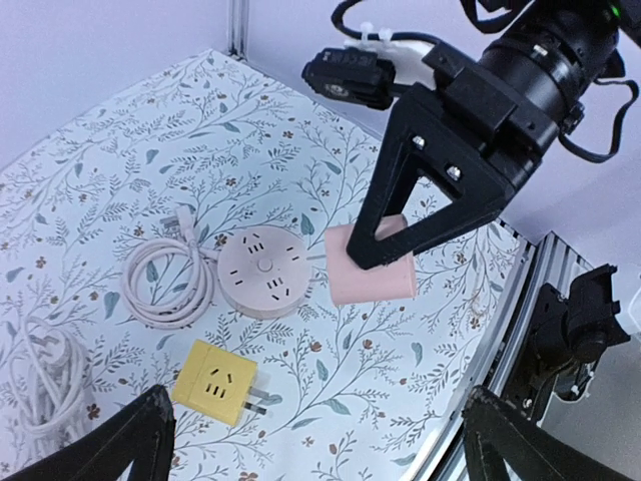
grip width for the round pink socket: 9.5 centimetres
